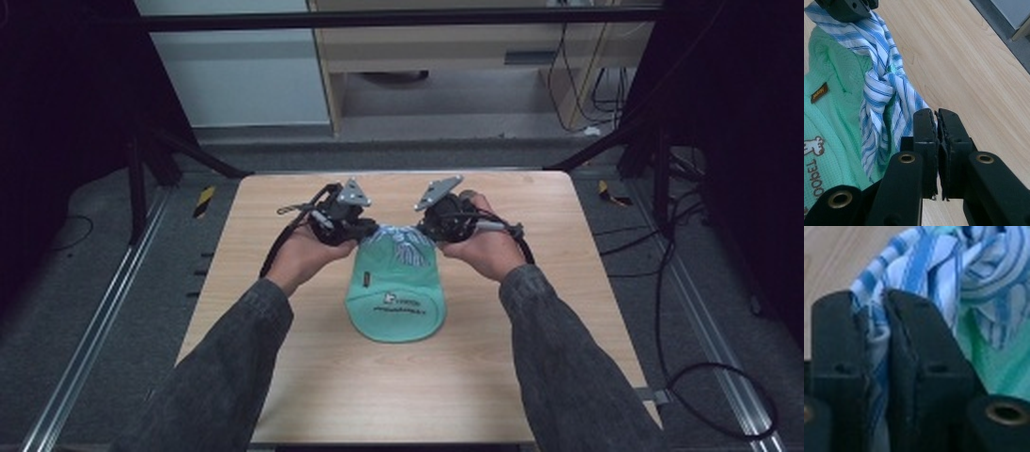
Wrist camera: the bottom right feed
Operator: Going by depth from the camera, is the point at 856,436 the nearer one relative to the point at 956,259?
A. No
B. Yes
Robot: B.
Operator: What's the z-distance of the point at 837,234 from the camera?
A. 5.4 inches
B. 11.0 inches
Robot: B.
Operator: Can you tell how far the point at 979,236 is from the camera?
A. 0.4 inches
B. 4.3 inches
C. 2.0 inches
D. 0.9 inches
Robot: B.
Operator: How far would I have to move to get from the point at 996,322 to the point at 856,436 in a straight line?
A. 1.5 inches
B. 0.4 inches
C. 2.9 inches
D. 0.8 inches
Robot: C.
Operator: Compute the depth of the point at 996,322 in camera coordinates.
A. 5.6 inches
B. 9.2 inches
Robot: A.
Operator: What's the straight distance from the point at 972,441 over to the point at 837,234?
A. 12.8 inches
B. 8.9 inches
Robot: B.
